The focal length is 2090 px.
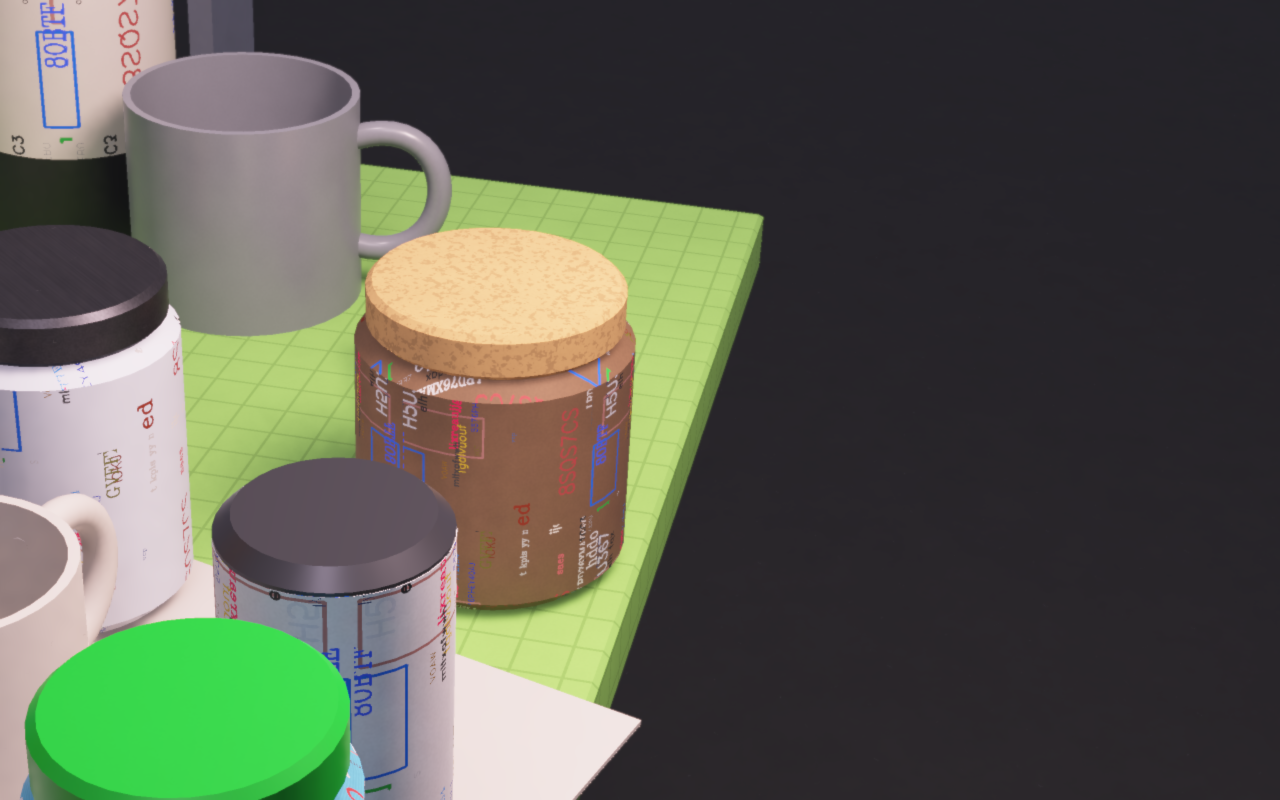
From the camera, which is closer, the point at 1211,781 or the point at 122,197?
the point at 122,197

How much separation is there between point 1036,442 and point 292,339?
6.027ft

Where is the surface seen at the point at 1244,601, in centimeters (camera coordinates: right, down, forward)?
(65.4, 21.8, 225.9)

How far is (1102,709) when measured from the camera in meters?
2.073

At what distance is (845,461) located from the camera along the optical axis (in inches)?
97.56

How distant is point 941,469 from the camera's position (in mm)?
2474

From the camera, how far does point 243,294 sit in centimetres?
80.8

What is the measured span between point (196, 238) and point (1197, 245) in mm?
2516

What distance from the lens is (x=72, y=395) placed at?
1.933 ft

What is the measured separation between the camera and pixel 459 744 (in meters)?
0.598

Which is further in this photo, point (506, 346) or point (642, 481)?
point (642, 481)

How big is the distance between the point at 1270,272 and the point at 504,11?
154.1 cm

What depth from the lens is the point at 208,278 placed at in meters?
0.805

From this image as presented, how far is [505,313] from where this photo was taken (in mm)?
627

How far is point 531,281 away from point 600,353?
0.034 metres

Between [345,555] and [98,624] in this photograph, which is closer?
[345,555]

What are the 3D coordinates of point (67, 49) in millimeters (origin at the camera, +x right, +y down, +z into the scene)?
(-230, -141, 838)
